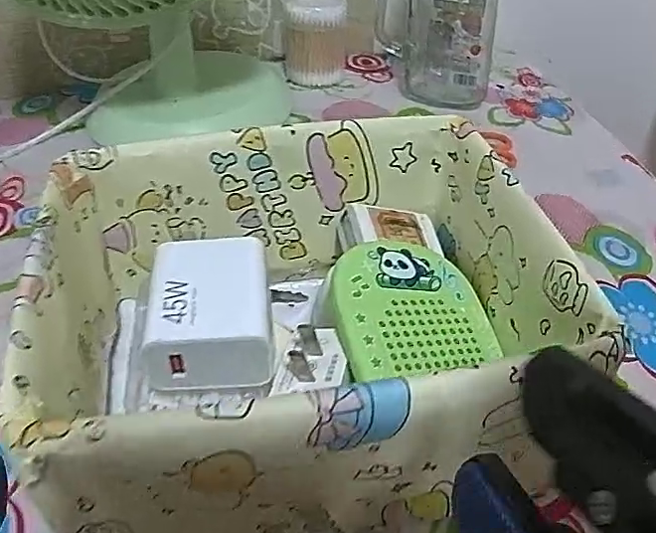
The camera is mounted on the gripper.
(1) Need to know the nearer one: pixel <354, 229> or the yellow fabric basket at <297, 365>.
Solution: The yellow fabric basket at <297, 365>.
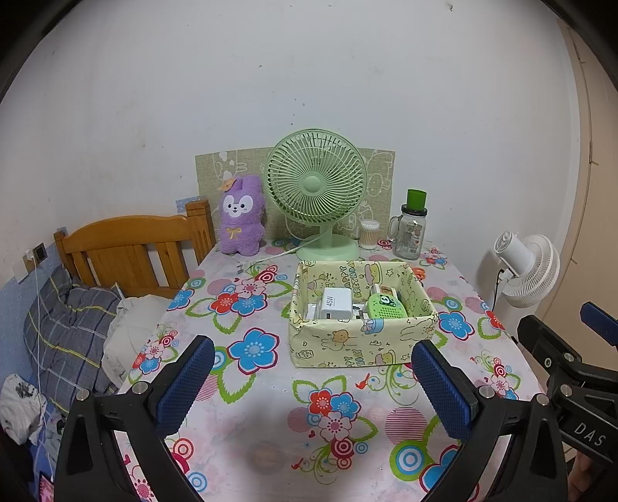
(2) Need to know the nearer one: the small orange-and-white box at <385, 290> or the cotton-swab jar at <369, 233>.
Solution: The small orange-and-white box.
